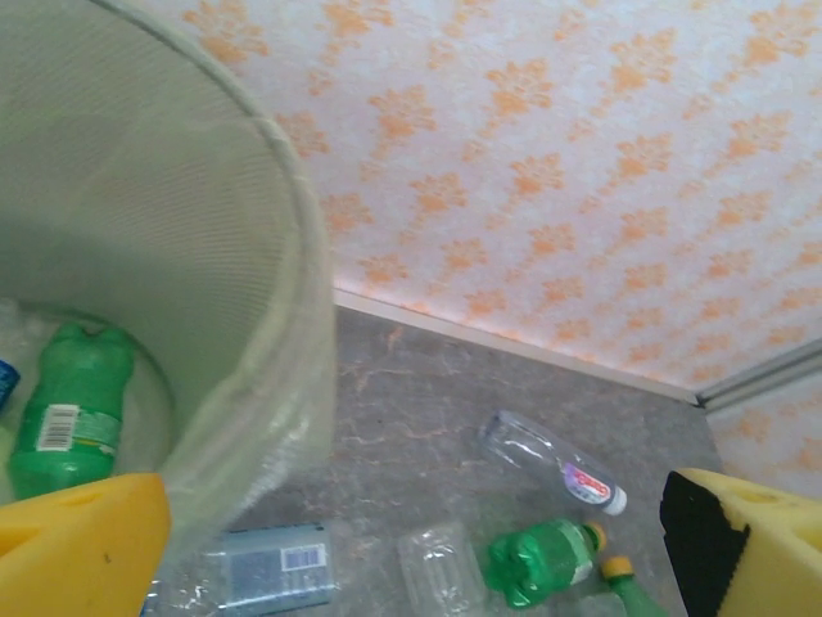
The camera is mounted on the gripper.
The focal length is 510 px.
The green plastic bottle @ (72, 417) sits 32.9 cm from the gripper's fingertips.
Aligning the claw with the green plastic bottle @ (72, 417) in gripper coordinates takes 22.6 cm to the left and 13.8 cm down.
